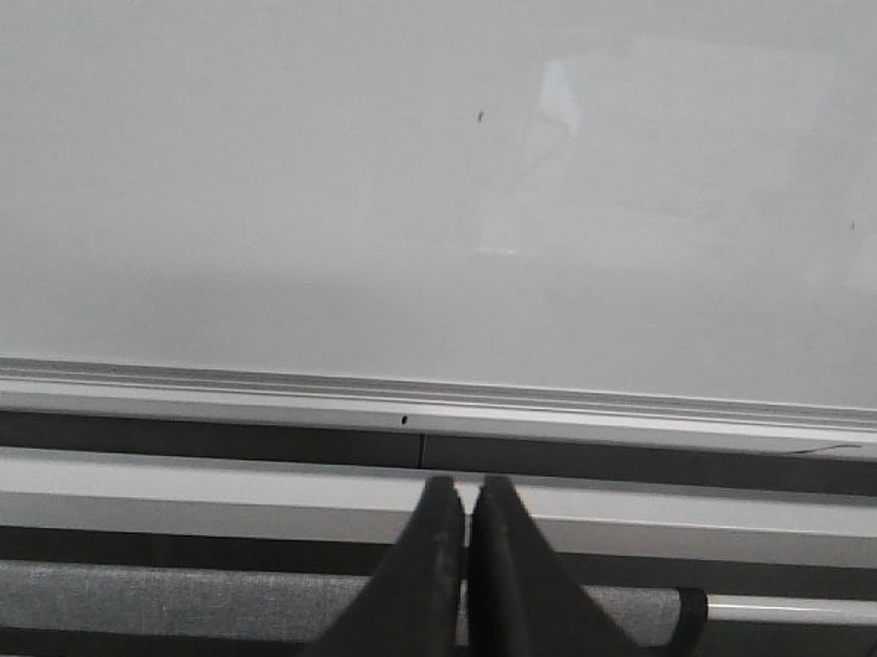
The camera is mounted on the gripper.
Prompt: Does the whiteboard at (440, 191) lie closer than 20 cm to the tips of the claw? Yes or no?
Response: yes

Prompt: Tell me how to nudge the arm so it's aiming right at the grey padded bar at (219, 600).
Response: 9.0 cm left, then 11.8 cm down

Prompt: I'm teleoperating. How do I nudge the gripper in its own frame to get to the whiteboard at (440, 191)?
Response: 0.7 cm left, then 3.0 cm up, then 13.4 cm forward

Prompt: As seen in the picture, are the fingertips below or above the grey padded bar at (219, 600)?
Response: above

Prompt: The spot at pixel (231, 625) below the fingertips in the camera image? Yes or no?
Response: yes

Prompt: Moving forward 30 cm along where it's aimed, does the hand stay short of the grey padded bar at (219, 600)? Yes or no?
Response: no

